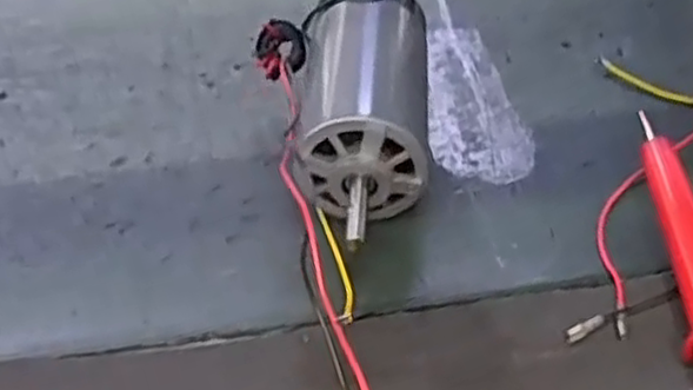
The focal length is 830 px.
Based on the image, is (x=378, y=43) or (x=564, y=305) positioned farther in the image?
(x=378, y=43)

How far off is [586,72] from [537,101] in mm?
54

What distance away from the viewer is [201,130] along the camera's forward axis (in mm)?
594

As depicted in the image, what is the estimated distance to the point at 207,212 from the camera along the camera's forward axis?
53.5 cm

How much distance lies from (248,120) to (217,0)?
5.77 inches

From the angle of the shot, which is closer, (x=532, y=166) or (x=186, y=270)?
(x=186, y=270)

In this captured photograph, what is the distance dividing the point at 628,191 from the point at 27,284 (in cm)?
37.6

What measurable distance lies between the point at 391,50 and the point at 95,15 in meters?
0.264

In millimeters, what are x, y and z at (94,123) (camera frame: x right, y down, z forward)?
(-177, -49, 600)

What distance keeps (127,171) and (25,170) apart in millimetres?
68

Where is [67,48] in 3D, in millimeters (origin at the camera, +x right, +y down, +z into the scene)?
(-212, -110, 657)

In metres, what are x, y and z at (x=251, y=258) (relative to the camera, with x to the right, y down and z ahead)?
(-0.058, 0.040, 0.508)

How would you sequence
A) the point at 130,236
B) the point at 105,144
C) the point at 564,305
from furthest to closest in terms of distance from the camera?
the point at 105,144 > the point at 130,236 > the point at 564,305

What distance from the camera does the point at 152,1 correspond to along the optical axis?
0.697 metres

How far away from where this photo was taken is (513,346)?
1.478 ft

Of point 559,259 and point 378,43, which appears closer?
point 559,259

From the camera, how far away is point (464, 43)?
2.191 feet

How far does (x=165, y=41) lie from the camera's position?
0.664m

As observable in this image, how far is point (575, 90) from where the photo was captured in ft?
2.051

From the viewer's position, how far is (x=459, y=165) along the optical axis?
0.567 metres

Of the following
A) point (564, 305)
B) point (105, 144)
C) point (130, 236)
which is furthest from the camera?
point (105, 144)

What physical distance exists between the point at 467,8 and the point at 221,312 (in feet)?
1.175

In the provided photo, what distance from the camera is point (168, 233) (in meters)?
0.521
